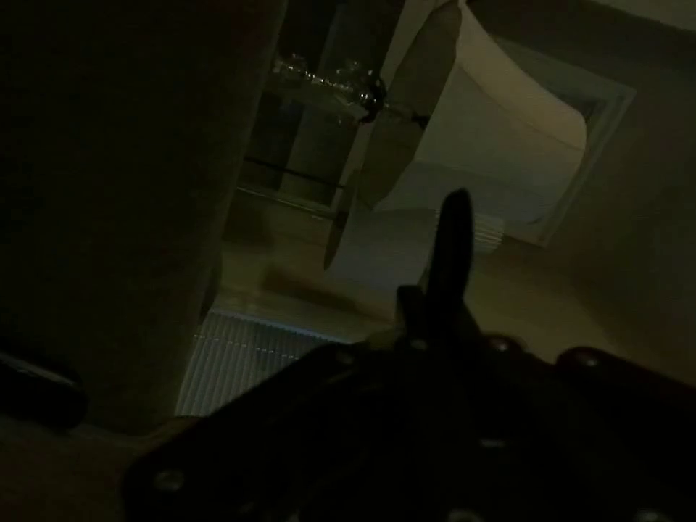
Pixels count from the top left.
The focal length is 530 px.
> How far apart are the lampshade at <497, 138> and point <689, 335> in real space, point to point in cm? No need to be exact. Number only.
151
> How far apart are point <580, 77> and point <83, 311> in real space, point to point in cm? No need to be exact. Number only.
225
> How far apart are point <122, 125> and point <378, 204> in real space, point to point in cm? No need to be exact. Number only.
80
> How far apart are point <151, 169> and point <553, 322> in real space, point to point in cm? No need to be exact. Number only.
194
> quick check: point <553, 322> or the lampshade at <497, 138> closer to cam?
lampshade at <497, 138>
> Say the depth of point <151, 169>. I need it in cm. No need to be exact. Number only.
37
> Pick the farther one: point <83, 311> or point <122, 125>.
point <83, 311>
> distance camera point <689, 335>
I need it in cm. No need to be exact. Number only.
207
